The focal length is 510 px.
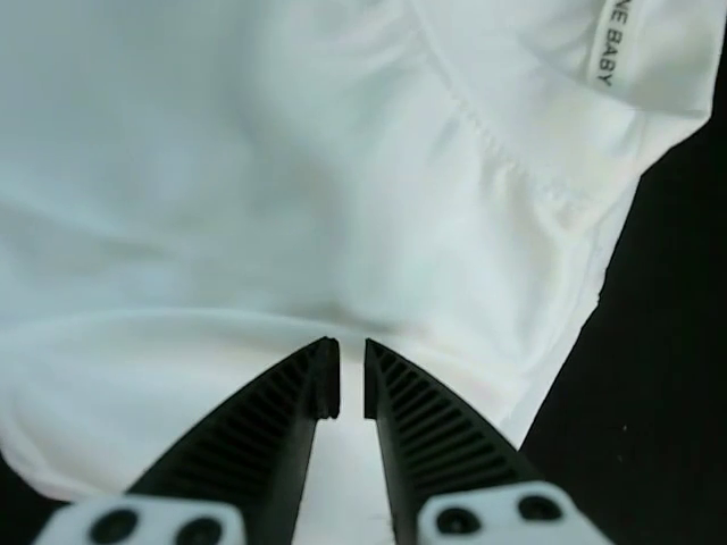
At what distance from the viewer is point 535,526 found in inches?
2.84

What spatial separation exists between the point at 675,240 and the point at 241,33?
14.2 cm

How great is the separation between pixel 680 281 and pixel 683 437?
5.1 cm

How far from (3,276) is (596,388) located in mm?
173

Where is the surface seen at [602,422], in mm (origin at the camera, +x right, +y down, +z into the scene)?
(71, 48, 164)

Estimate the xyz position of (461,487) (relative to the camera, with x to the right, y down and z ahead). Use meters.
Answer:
(0.014, 0.035, 0.083)

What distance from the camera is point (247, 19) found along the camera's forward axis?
13.8 cm

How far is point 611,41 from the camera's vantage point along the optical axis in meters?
0.151

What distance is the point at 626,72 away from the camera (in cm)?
15.3

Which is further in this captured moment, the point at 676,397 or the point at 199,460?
the point at 676,397

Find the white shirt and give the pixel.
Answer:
(228, 203)

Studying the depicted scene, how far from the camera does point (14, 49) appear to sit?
0.130 metres

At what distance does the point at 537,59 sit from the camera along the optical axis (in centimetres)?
15.3

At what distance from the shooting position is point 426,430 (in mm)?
96

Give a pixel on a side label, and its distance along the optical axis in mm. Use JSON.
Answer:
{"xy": [619, 44], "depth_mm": 151}

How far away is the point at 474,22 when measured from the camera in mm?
148

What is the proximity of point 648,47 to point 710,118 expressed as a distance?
2.9 centimetres

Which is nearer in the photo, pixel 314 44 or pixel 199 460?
pixel 199 460

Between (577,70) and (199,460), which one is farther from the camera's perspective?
(577,70)
